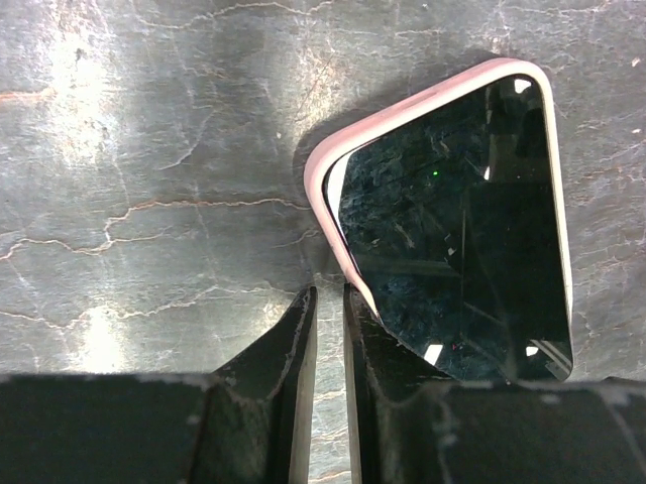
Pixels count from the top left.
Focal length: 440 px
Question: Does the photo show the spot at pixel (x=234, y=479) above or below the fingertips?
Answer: below

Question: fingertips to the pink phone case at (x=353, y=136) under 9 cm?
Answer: yes

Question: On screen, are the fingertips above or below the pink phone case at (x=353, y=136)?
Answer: below

